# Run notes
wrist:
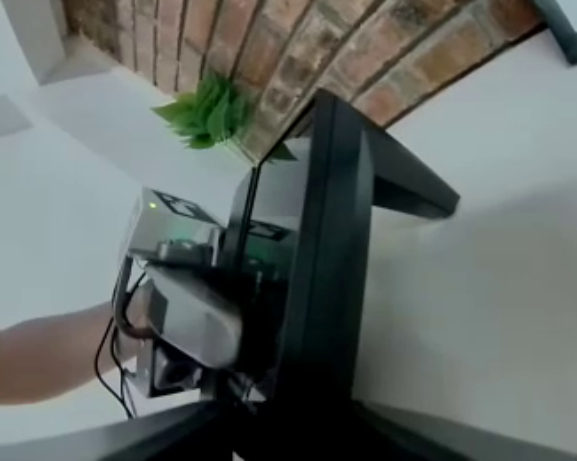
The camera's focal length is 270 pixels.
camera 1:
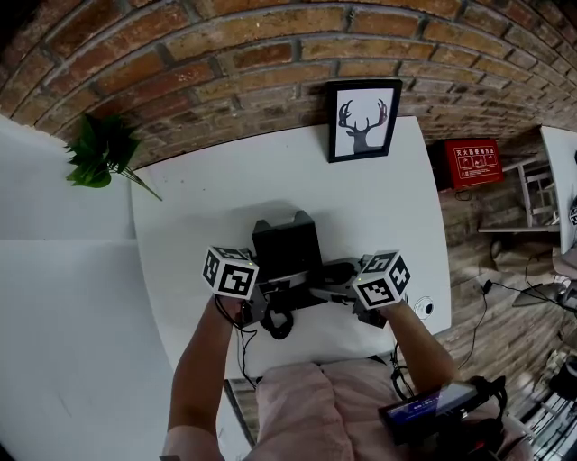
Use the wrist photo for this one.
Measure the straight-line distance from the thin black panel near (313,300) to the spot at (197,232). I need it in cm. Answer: about 13.9 cm
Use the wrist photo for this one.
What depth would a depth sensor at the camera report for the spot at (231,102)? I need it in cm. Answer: about 44.5 cm
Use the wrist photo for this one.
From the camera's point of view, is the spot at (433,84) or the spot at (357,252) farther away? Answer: the spot at (433,84)
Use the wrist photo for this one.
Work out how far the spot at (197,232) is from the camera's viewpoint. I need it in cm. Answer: about 20.1 cm
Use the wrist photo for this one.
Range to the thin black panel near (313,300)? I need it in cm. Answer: about 8.8 cm
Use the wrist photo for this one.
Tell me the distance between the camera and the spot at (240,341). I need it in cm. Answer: about 9.4 cm
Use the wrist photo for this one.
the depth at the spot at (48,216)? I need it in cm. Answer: about 47.2 cm
